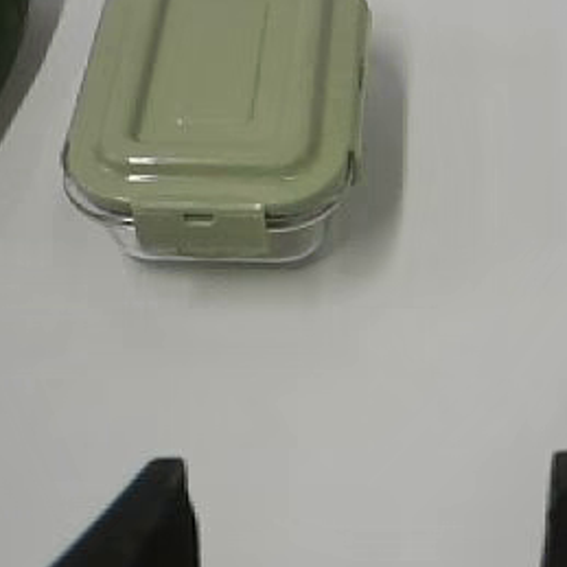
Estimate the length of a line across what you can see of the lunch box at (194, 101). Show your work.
True span ~ 10.6 cm
Edges: (77, 94), (363, 113)
Apparent span = sqrt((363 - 77)**2 + (113 - 94)**2) = 287 px
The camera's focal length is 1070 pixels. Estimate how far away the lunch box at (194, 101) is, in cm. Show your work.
Depth = focal length * true span / apparent span = 1070 * 10.6 / 287 = 39.5 cm
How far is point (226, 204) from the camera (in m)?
0.365
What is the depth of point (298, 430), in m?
0.377
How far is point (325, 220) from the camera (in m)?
0.384
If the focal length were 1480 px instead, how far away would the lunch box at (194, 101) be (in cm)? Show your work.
Depth = focal length * true span / apparent span = 1480 * 10.6 / 287 = 54.7 cm
